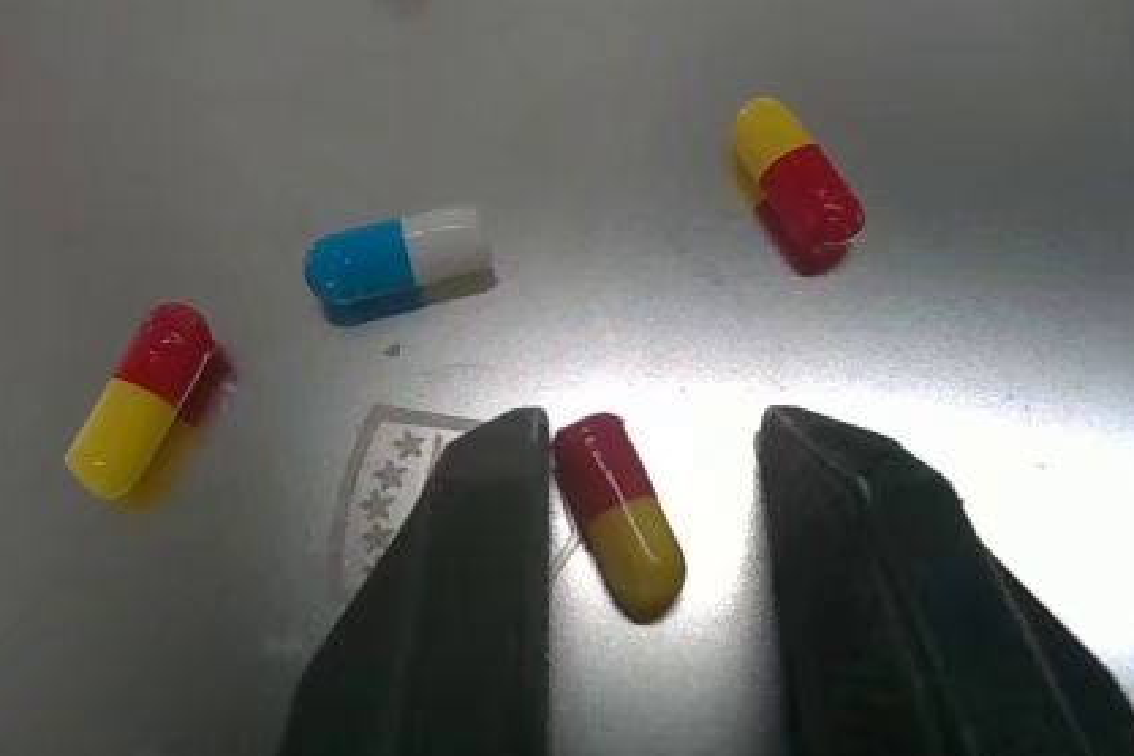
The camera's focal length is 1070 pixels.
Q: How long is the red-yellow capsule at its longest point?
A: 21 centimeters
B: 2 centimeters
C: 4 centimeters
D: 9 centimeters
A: B
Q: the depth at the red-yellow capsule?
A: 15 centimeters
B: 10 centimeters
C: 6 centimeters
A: B
